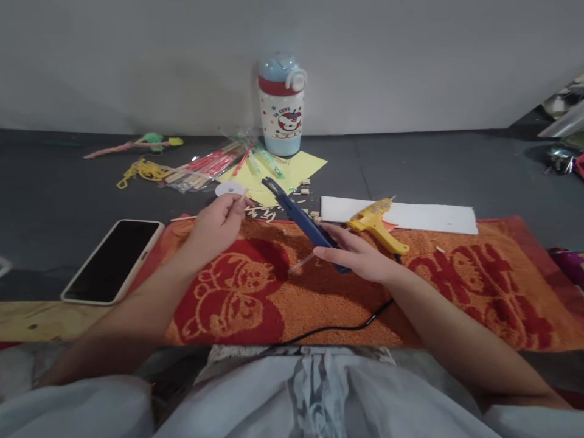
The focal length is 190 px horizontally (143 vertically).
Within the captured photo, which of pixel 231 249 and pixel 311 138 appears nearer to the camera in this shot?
pixel 231 249

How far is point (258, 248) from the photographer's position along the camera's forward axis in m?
0.32

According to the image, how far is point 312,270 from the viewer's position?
29.8 centimetres

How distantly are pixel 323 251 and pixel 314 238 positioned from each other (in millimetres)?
26

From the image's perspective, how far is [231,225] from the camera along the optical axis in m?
0.24

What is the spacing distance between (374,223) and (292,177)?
0.20m

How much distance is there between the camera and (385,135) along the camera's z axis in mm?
501

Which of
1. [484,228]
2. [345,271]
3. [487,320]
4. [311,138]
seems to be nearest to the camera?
[345,271]

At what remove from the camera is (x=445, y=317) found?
216mm

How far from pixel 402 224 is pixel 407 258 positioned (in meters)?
0.08

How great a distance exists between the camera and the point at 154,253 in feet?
1.03

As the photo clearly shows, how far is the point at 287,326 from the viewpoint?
259 mm

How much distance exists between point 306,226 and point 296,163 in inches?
10.43

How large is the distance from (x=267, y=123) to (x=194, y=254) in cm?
33.0

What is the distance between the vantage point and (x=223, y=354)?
0.33 meters

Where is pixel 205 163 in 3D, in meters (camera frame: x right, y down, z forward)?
(-0.186, -0.159, 0.417)

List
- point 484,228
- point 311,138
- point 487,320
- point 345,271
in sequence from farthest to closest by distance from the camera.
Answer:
1. point 311,138
2. point 484,228
3. point 487,320
4. point 345,271

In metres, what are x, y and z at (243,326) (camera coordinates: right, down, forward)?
(-0.066, 0.195, 0.261)

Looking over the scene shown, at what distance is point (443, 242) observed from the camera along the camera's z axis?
330 mm

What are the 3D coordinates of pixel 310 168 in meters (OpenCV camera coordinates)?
(0.042, -0.148, 0.428)

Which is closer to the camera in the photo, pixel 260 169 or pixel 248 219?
pixel 248 219

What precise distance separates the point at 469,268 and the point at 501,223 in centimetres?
14.2
